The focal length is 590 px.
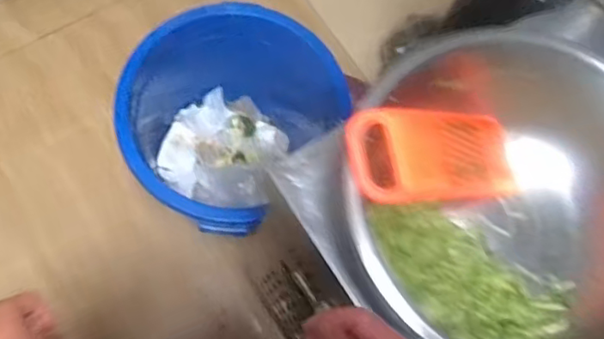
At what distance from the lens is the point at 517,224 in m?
0.711

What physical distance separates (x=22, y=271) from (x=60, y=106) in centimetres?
45.7

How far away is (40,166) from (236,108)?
54.0 cm

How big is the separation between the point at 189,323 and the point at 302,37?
0.754m

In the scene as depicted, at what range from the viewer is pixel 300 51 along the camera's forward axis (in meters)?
1.169

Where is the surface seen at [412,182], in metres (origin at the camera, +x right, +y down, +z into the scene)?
(0.100, 0.010, 0.575)

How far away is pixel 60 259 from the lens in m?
1.409

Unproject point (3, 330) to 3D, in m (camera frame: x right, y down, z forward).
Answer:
(-0.261, 0.142, 0.501)

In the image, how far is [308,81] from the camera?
3.963 ft

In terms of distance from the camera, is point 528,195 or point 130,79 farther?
point 130,79

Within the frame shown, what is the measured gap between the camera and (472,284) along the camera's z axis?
65.6cm

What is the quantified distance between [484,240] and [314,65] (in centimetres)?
56.8

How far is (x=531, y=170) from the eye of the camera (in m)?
0.713

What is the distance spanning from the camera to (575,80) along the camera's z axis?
0.643 metres

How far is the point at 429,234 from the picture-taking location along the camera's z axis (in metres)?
0.671

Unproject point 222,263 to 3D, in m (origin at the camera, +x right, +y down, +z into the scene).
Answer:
(-0.204, 0.233, 1.501)

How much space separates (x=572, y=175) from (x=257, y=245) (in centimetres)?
79.0

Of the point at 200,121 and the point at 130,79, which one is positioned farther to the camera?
the point at 200,121

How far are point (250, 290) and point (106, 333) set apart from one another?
0.360m

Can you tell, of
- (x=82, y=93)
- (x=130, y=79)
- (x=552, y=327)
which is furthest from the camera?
(x=82, y=93)

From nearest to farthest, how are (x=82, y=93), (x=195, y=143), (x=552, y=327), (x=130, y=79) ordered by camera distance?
1. (x=552, y=327)
2. (x=130, y=79)
3. (x=195, y=143)
4. (x=82, y=93)

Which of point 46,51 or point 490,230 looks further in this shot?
point 46,51

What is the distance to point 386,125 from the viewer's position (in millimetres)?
581
